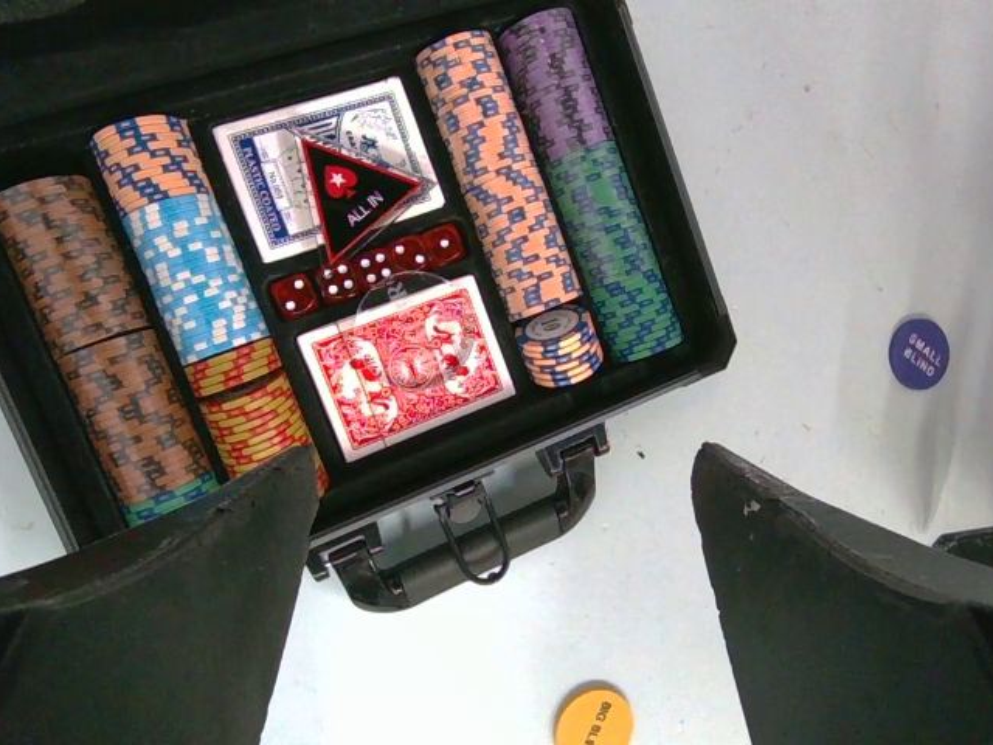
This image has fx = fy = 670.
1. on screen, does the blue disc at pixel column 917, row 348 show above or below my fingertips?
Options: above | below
above
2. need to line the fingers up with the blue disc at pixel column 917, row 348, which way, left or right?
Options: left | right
right
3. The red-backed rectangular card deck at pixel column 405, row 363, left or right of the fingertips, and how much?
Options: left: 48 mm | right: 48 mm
left: 48 mm
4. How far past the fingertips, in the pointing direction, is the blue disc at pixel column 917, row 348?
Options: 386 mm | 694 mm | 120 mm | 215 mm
215 mm
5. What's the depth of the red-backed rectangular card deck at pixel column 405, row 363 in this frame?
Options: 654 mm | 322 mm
322 mm
